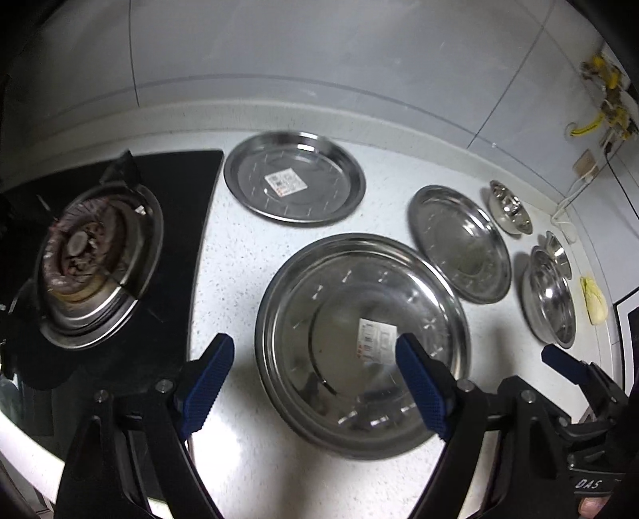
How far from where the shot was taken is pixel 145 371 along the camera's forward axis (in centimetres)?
14.0

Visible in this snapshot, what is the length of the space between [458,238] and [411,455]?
26.8cm

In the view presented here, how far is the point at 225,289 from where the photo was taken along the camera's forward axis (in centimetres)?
19.4

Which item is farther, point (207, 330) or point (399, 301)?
point (399, 301)

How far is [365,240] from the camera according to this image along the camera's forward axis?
0.229 meters

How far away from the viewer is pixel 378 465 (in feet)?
0.472

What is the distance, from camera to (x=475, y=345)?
0.217 m

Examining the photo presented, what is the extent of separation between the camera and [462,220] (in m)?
0.315

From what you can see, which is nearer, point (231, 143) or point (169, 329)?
point (169, 329)

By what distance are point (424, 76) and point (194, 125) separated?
1.134 ft

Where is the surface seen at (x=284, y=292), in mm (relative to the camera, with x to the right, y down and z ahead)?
(-25, 19, 189)

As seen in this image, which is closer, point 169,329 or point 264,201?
point 169,329

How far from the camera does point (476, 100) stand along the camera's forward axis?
269 mm

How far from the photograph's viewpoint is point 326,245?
0.215 meters

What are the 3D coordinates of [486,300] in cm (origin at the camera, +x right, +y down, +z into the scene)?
(20.8, 3.9, 24.6)

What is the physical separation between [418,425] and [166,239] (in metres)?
0.279

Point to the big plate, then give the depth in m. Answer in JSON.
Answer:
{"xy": [361, 340], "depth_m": 0.197}

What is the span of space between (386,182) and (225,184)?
208mm
